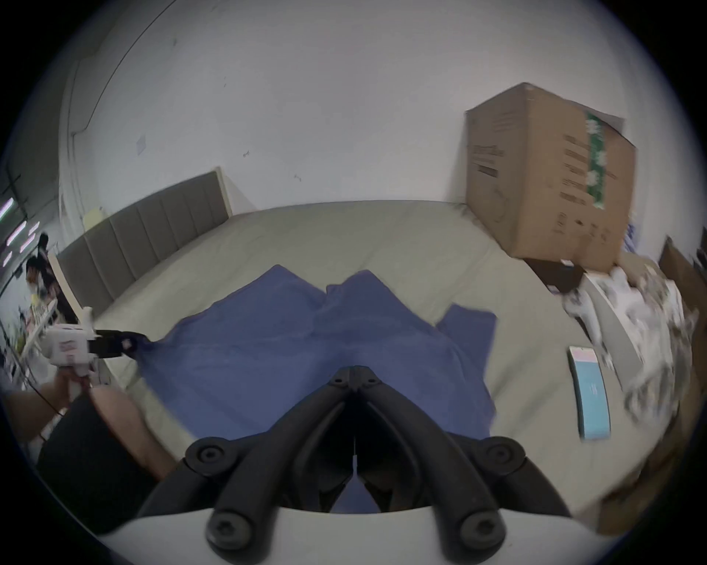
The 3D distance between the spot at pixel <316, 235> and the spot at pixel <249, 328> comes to 16.5 inches.
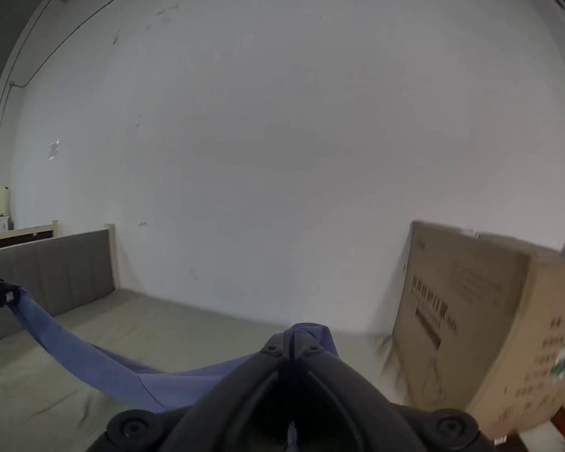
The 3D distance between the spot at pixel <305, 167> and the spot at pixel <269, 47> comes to 23.8 inches.
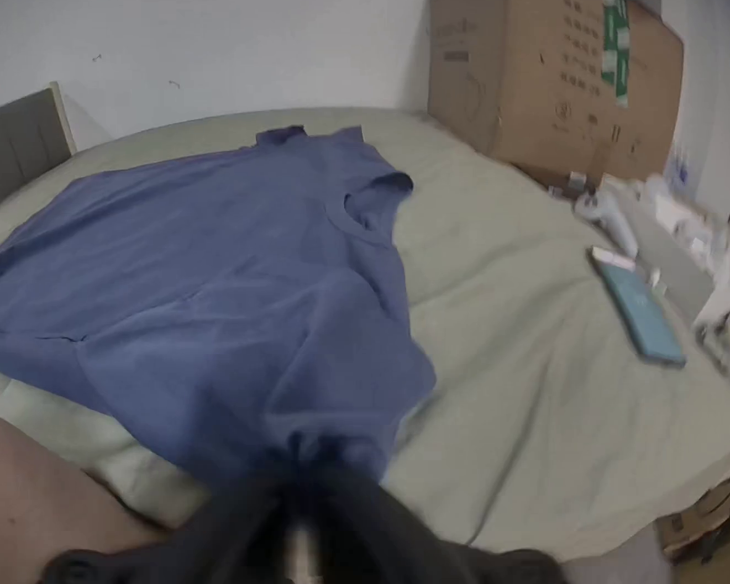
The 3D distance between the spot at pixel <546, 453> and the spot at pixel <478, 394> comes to 1.9 inches.
